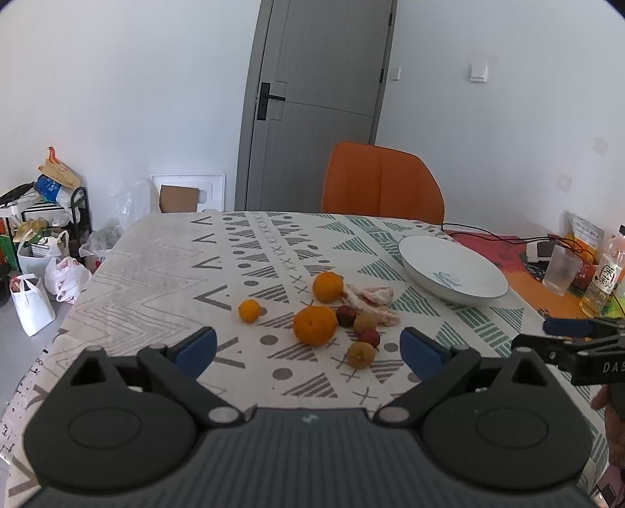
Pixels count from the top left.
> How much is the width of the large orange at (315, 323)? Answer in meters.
0.044 meters.
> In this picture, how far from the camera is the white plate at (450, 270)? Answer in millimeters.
480 millimeters.
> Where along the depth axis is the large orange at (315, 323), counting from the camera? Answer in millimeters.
278 millimeters.
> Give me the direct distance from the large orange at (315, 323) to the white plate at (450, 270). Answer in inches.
12.7 inches.
